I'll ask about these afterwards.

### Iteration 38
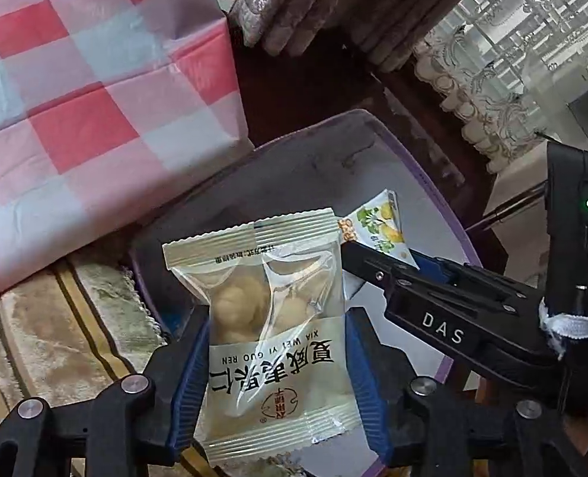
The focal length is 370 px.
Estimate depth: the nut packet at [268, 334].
116 millimeters, roughly.

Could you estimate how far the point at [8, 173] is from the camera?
It's about 152 millimeters away.

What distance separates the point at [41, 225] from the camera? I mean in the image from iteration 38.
I'd estimate 154 millimeters.

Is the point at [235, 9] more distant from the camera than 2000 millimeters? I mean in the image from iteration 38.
nope


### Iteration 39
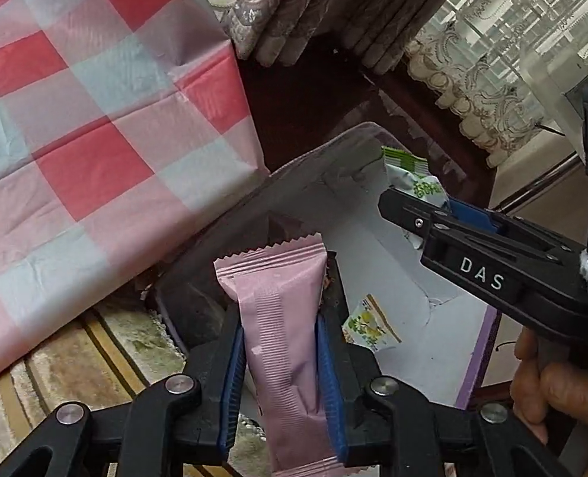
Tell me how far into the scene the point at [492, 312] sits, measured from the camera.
Estimated at 347 millimeters.

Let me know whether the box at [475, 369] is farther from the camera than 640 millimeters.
nope

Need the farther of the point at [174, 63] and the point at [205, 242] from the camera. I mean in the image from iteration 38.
The point at [174, 63], by depth.

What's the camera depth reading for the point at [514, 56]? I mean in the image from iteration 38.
It's roughly 1244 millimeters from the lens.

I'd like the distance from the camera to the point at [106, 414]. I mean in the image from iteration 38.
Close to 63 millimeters.

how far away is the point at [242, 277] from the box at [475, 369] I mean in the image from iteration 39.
It comes to 287 millimeters.

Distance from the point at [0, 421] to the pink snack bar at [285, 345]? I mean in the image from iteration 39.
Just about 115 millimeters.

